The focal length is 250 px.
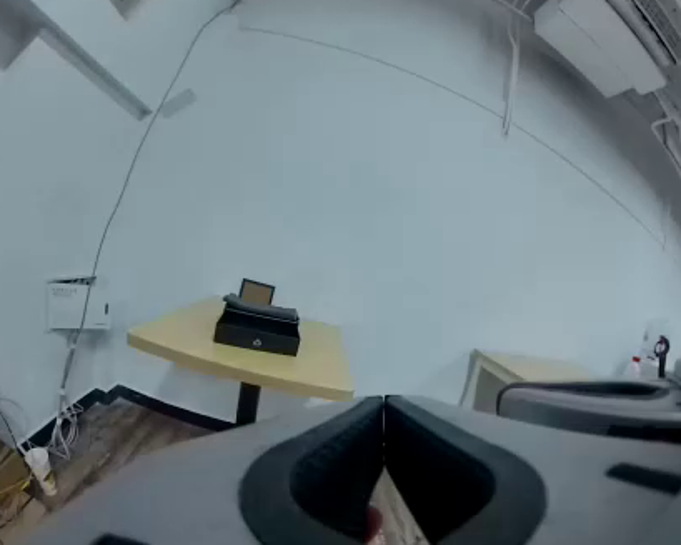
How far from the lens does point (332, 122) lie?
3.599ft

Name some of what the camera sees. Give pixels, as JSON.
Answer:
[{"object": "air conditioner", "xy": [601, 27]}]

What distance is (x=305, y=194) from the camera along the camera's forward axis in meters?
1.11

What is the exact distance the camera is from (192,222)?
3.570 feet

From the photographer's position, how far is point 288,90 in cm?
107.2

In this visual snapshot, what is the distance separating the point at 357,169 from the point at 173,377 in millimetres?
1358

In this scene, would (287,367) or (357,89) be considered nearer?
(287,367)

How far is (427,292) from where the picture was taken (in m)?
1.18

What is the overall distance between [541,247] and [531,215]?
0.678ft

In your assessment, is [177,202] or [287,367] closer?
[287,367]

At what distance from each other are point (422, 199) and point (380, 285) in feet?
1.55

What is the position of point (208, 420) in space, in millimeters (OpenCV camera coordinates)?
(-700, 761, 1155)

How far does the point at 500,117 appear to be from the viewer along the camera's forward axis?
1146mm

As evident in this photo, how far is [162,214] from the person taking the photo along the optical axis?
1.07m

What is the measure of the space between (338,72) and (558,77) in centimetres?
169.2

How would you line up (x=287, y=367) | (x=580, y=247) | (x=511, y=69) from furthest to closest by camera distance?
(x=580, y=247) → (x=511, y=69) → (x=287, y=367)

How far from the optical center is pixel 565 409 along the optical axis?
8.2 centimetres

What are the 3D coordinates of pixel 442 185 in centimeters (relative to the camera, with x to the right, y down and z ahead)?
(50.2, -44.0, 115.1)
